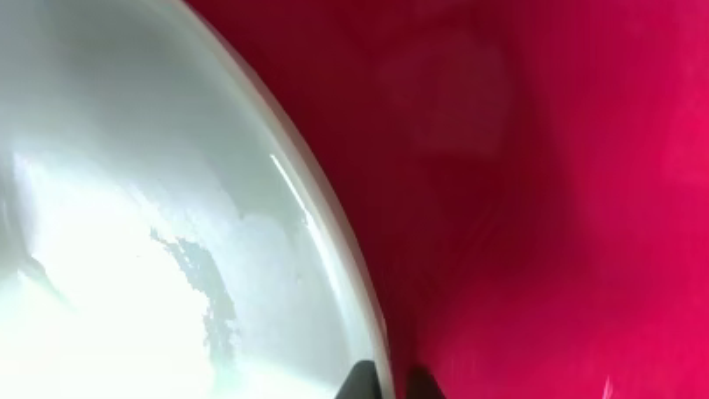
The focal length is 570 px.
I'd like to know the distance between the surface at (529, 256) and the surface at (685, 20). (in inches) Close to 1.6 in.
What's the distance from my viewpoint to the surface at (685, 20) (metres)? Roughly 0.071 m from the viewpoint.
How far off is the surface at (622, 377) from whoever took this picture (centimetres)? Approximately 8.7 cm.
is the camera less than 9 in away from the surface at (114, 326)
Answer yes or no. yes
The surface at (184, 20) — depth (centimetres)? Roughly 9.4 cm from the viewpoint.
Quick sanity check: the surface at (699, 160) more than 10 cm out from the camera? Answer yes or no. no
